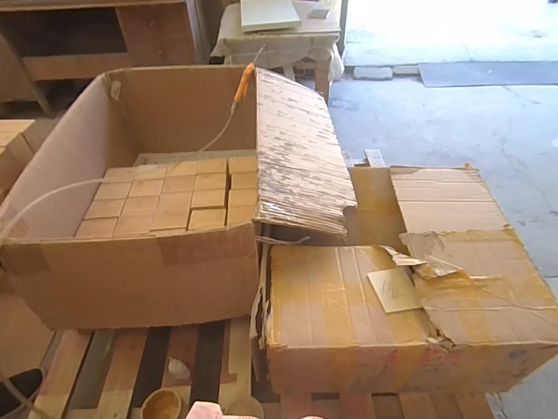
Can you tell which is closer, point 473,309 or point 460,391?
point 473,309

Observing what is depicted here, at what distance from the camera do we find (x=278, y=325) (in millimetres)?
614

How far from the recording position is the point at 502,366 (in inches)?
25.59

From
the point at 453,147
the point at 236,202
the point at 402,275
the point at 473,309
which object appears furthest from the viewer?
the point at 453,147

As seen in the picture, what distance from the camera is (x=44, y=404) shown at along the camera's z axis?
79.2 cm

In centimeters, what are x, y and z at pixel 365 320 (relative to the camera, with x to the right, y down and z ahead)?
(16.3, 20.6, 61.4)

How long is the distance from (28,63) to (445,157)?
7.412 feet

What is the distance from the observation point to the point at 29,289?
742 millimetres

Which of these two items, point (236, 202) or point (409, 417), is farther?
point (236, 202)

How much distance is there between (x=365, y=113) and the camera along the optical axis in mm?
1955

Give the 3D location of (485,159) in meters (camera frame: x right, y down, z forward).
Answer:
(1.044, -0.254, 1.650)

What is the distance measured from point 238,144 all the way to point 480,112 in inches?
62.45

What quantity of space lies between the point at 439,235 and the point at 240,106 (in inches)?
32.61

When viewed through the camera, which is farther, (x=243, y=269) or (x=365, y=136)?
(x=365, y=136)

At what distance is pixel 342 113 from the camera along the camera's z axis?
1946 mm

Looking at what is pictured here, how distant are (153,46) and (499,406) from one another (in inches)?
82.32

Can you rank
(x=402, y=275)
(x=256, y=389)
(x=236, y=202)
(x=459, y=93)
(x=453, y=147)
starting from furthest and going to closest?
(x=459, y=93), (x=453, y=147), (x=236, y=202), (x=256, y=389), (x=402, y=275)

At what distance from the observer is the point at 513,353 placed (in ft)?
1.99

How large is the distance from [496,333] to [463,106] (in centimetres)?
185.3

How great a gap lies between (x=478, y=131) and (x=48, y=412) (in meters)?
2.17

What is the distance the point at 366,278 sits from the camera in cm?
69.4

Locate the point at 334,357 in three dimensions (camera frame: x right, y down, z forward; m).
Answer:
(0.102, 0.268, 0.604)

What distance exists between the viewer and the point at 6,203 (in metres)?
0.74
